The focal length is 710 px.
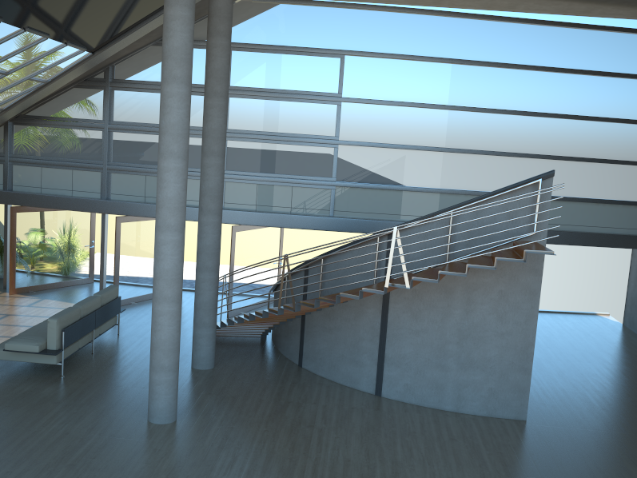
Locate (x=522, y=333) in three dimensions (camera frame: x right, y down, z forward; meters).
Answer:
(2.92, 1.36, 10.14)

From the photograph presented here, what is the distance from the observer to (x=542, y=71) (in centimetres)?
1520

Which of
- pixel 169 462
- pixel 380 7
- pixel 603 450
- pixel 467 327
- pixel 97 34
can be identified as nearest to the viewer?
pixel 169 462

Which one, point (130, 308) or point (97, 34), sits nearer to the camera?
point (97, 34)

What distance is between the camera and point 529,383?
10.2 m

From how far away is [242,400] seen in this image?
33.9 feet

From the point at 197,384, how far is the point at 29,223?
7328mm

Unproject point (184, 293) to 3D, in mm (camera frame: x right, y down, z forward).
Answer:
(-3241, 1322, 17130)

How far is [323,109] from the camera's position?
15.0 m

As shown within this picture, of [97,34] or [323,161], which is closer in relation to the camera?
[97,34]

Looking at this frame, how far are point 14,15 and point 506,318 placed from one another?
8.37 metres

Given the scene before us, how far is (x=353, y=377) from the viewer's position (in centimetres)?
1115

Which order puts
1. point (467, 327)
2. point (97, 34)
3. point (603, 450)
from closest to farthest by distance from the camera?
point (603, 450) < point (467, 327) < point (97, 34)

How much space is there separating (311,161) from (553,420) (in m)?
7.34

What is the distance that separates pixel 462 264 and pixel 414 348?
1.62 meters

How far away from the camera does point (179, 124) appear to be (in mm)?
8814

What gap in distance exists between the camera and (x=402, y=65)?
14887 millimetres

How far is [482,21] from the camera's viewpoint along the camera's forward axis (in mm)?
14951

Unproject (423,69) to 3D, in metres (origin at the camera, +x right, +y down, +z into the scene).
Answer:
(2.21, -3.56, 14.93)

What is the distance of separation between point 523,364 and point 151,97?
9.53m

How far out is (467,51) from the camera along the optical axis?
15.0m

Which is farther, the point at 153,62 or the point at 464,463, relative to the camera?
the point at 153,62

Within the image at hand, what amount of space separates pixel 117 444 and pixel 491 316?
17.5ft
